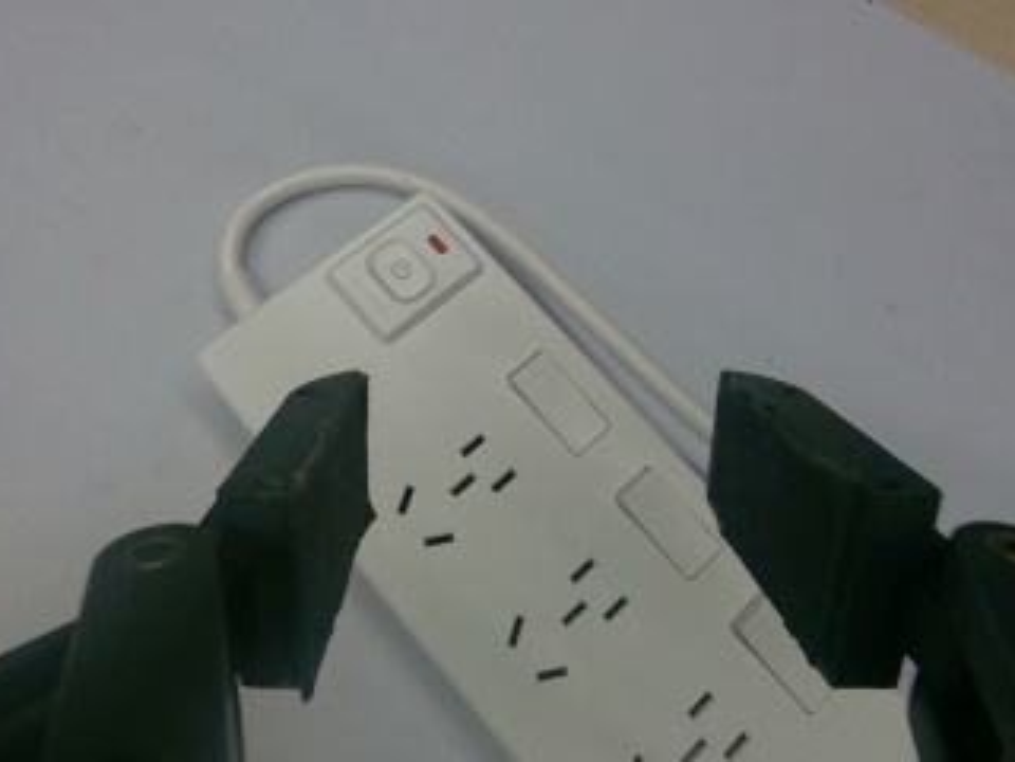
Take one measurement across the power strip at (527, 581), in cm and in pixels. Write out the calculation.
Actual span ≈ 8.3 cm
Edges: (438, 664), (670, 452)
Apparent span = √((670 - 438)² + (664 - 452)²) = 314 px
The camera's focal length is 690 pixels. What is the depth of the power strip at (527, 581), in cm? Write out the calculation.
Distance = focal length × actual span / apparent span = 690 × 8.3 / 314 = 18.2 cm
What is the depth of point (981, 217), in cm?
24.8
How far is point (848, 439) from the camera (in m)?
0.080
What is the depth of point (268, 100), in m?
0.244
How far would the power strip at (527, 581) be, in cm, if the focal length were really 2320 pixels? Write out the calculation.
Distance = focal length × actual span / apparent span = 2320 × 8.3 / 314 = 61.3 cm
